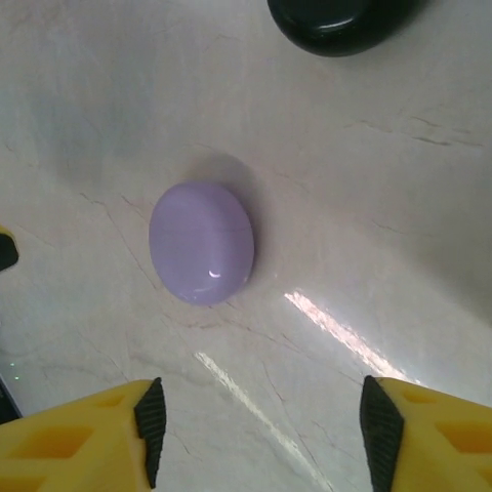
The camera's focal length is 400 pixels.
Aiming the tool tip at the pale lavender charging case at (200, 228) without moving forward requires 2.2 cm left and 1.5 cm up.
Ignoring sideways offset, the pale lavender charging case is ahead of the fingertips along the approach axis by 6.5 cm.
